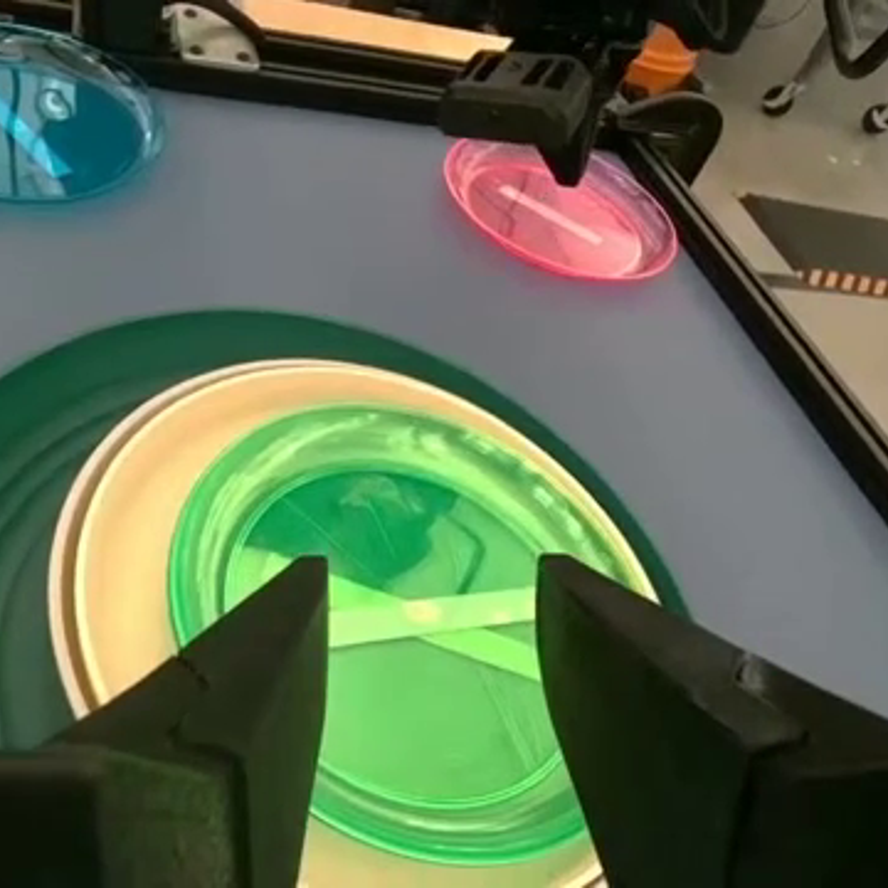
Left or right of the gripper: the cream plate at <114, 529>? Tell me briefly.
Left, I think.
How far must I push the gripper forward so the fingertips line up with the cream plate at <114, 529> in mm? Tell me briefly.
Estimated 109 mm.
Fingertips to the translucent green striped plate at <373, 627>: how far in mm? Tell me briefly.
The translucent green striped plate at <373, 627> is 139 mm away.
